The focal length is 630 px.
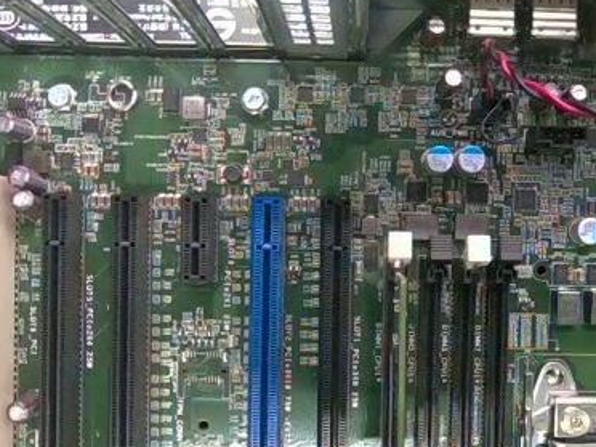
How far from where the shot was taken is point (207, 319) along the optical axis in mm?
195

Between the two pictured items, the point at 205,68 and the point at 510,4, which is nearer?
the point at 510,4

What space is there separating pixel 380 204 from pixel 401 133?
22 mm

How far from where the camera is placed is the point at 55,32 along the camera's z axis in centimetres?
18.5

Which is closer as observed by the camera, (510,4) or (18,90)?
(510,4)

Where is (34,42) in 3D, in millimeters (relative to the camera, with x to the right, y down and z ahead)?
(-76, -53, 194)

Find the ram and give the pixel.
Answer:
(402, 380)

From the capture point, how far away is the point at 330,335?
190 millimetres

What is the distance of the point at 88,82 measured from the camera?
0.200 m

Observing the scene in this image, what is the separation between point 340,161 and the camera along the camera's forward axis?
19.3cm

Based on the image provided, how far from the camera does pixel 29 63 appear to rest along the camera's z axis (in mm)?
202

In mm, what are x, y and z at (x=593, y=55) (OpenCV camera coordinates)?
(88, -50, 180)

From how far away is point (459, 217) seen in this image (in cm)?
18.7

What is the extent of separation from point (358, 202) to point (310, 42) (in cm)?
4.9

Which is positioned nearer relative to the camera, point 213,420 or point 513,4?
point 513,4

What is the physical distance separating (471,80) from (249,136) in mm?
70

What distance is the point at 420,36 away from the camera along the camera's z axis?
0.624 ft

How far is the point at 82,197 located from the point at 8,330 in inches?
1.77
